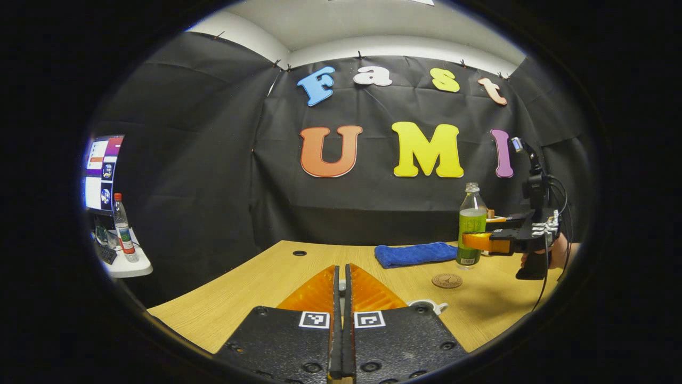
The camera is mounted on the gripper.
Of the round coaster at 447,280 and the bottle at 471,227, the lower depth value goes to the bottle.
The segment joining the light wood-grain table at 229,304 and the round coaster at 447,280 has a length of 0.526 metres.
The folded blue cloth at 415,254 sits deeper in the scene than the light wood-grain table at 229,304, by 0.314 metres.
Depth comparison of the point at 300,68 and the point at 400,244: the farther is the point at 300,68.
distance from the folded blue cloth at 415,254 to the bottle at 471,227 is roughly 0.338 metres
